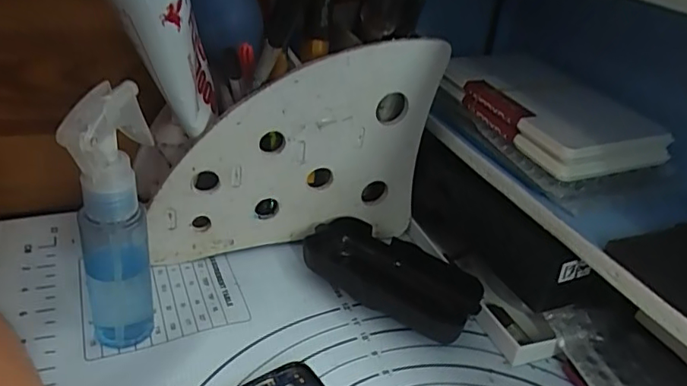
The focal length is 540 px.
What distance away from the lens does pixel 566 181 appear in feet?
0.903

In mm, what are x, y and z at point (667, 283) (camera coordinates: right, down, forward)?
(140, 39, 232)

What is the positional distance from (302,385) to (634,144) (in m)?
0.214

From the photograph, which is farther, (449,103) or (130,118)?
(449,103)

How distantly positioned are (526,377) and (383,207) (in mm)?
139

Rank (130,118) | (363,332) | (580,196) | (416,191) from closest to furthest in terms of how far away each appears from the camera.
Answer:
1. (130,118)
2. (580,196)
3. (363,332)
4. (416,191)

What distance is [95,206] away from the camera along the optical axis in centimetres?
23.7

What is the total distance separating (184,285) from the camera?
0.323 metres

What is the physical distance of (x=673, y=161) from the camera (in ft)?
0.981

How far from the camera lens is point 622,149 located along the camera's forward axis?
279mm

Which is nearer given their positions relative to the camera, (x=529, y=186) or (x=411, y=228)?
(x=529, y=186)

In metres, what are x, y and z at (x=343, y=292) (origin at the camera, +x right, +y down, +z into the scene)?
(0.000, 0.062, 0.334)

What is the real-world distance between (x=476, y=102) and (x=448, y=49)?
0.118ft

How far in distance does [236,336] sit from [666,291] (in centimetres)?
20.9

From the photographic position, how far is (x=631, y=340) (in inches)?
11.91

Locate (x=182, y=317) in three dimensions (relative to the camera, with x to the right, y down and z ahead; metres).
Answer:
(-0.090, 0.070, 0.302)

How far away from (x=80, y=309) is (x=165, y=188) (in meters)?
0.080

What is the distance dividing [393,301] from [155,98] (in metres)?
0.187

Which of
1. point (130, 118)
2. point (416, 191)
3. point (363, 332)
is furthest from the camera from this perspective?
point (416, 191)

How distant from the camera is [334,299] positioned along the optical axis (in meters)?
0.329

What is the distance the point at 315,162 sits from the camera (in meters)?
0.331

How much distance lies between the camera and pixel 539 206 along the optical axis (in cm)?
28.3

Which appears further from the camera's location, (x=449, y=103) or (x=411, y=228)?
(x=411, y=228)
